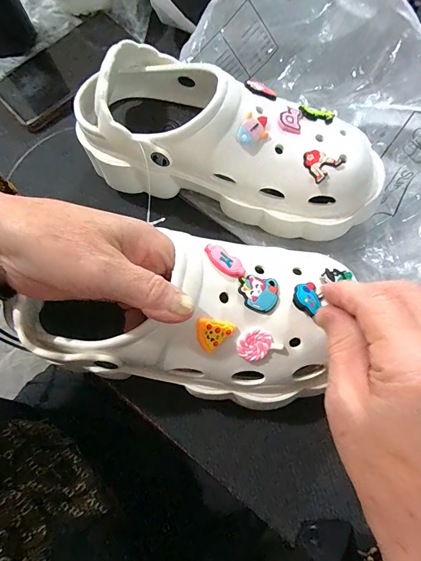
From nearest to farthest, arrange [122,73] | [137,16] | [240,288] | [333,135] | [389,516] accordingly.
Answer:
1. [389,516]
2. [240,288]
3. [333,135]
4. [122,73]
5. [137,16]

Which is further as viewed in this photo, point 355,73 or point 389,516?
point 355,73

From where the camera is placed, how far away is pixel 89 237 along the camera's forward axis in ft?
0.564

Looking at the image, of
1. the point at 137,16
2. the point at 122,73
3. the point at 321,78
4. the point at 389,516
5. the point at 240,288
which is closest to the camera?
the point at 389,516

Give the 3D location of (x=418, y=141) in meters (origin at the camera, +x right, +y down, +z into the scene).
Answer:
(0.198, -0.133, 0.323)

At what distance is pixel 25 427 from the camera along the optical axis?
293mm

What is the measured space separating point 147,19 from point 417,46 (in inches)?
11.91

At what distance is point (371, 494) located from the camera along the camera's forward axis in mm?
145

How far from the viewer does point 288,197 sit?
0.890 feet

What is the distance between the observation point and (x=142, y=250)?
7.51 inches

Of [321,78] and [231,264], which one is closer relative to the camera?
[231,264]

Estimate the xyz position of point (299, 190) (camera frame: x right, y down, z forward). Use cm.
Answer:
(6.9, -7.0, 26.4)

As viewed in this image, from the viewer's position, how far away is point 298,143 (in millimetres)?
259

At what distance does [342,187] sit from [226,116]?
103mm

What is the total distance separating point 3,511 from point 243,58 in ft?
1.416

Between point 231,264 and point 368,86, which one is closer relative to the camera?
point 231,264

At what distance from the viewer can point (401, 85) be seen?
0.376 m

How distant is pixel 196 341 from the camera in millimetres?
211

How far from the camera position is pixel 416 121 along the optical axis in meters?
0.324

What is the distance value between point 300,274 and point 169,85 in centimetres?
21.2

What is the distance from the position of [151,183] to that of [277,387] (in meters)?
0.205

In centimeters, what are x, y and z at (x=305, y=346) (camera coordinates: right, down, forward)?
(6.2, 4.3, 22.1)

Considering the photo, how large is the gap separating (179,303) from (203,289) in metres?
0.026
